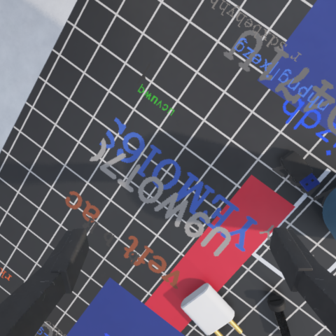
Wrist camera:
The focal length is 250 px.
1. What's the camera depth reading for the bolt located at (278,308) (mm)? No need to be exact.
219 mm.
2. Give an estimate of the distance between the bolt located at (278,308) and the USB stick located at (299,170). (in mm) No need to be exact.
123 mm.
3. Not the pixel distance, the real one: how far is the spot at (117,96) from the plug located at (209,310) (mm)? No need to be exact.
216 mm.
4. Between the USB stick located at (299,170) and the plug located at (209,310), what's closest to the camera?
The USB stick.
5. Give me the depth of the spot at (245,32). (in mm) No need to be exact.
202 mm.
